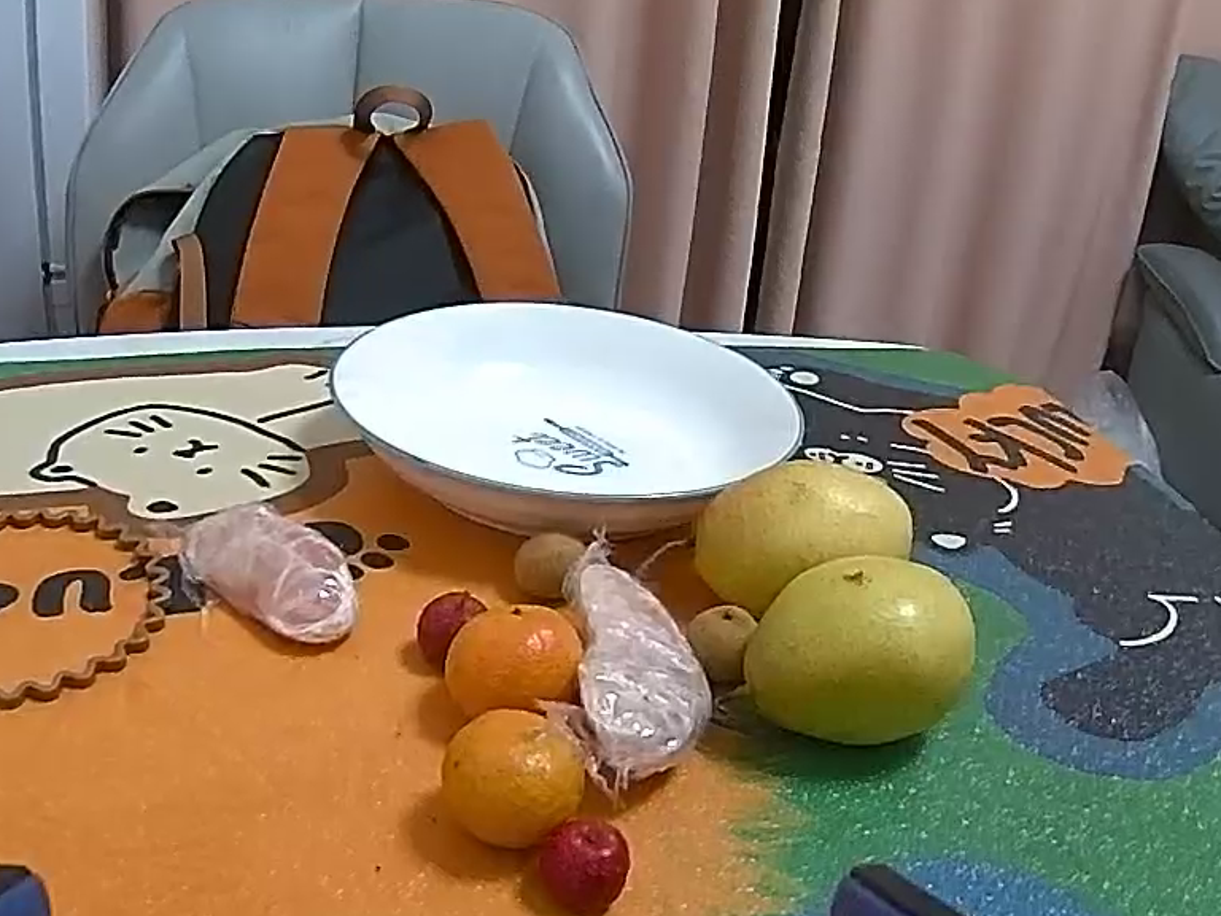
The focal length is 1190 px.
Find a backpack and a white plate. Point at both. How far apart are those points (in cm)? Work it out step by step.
Backpack: pixel (356, 220), depth ≈ 90.2 cm
White plate: pixel (523, 412), depth ≈ 57.0 cm
Gap across the image ≈ 23.3 cm
Depth gap = 90.2 - 57.0 = 33.2 cm
Straight-line distance = √(gap across the image² + depth gap²) = √(23.3² + 33.2²) = 40.6 cm
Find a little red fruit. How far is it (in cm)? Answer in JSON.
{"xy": [585, 857], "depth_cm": 31.4}
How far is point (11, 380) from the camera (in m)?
0.602
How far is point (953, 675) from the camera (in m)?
0.364
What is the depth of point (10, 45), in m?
1.065
